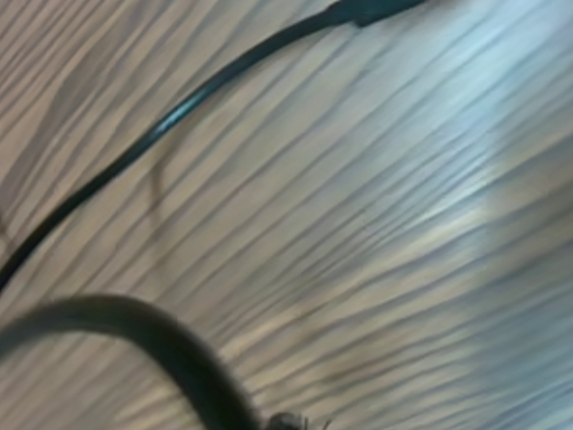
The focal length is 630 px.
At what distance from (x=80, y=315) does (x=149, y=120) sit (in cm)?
9.8

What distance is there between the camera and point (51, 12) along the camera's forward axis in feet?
0.809

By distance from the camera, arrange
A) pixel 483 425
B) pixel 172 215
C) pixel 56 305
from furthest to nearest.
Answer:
pixel 56 305, pixel 172 215, pixel 483 425

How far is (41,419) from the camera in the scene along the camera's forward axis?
1.025ft

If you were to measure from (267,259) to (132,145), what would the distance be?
6.8cm

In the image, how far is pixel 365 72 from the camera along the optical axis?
7.92 inches

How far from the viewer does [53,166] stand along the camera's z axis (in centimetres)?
26.6

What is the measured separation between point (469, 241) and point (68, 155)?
0.531 feet

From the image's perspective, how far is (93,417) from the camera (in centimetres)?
29.8

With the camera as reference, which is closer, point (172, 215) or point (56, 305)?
point (172, 215)

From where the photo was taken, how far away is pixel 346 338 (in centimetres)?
23.0

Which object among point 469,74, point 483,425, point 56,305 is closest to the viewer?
point 469,74

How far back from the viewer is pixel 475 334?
20.8cm

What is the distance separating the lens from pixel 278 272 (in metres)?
0.235

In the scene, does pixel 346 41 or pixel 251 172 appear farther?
pixel 251 172

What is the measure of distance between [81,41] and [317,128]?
98 millimetres

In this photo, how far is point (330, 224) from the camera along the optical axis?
0.723 ft

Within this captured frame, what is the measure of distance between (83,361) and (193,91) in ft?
0.451

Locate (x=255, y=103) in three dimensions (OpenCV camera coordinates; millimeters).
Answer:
(-10, -39, 221)

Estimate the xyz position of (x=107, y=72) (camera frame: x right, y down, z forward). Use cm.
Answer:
(-6.6, -5.3, 24.3)

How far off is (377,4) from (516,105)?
0.052 meters

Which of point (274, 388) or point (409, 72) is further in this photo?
point (274, 388)

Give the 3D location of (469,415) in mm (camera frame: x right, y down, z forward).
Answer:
(66, 72, 217)
